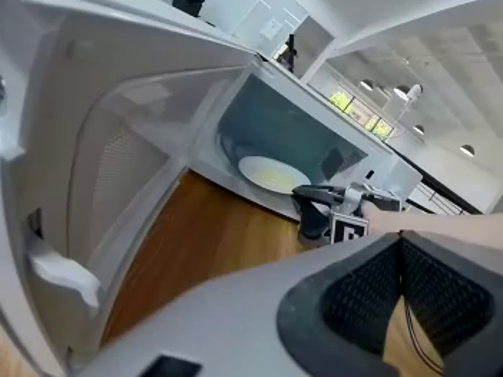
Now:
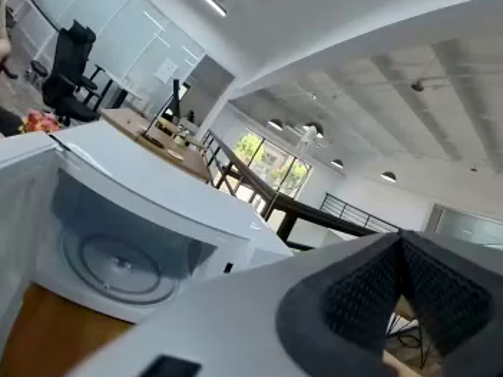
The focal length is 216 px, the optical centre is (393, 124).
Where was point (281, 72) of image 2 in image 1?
[378, 36]
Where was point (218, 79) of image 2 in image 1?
[317, 40]
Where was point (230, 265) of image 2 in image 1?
[372, 171]
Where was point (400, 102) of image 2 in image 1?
[492, 76]
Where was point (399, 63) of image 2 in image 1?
[496, 35]
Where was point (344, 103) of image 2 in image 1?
[434, 71]
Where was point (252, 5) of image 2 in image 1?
out of view
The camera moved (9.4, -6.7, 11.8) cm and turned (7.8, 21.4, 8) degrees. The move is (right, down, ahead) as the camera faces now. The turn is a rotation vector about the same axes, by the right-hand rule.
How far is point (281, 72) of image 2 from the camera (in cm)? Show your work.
In image 1: (378, 36)
Lens distortion: too large to triangulate
Depth ≈ 249.9 cm
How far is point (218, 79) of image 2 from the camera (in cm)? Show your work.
In image 1: (317, 40)
Lens distortion: too large to triangulate
Depth ≈ 405.8 cm
